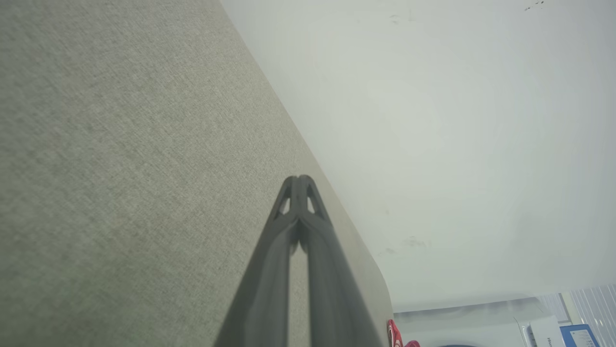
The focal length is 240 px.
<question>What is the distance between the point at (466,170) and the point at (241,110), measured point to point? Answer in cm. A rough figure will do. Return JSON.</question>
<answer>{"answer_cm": 68}</answer>
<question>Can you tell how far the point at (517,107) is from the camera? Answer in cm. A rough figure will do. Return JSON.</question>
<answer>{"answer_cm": 56}</answer>
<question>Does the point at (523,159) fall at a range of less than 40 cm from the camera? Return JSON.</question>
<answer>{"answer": false}</answer>
